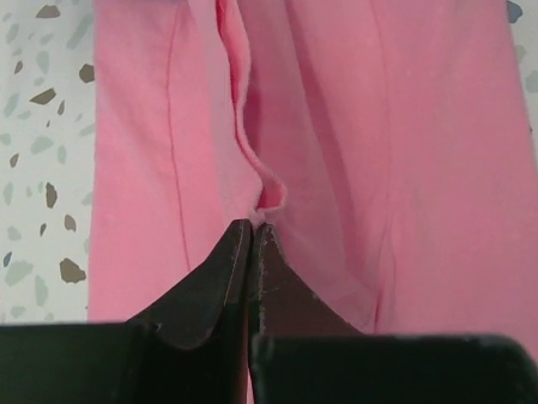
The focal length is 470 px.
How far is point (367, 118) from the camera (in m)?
0.247
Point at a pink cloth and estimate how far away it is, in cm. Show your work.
Position in the image: (321, 89)
Edges: (92, 227), (530, 147)
Size in pixels = √((530 − 92)² + (227 − 147)²) = 445 px
True size ≈ 25.3 cm
Distance = focal length × true size / size in pixels = 470 × 25.3 / 445 = 26.7 cm
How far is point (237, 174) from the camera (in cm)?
16.7
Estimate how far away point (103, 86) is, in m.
0.317
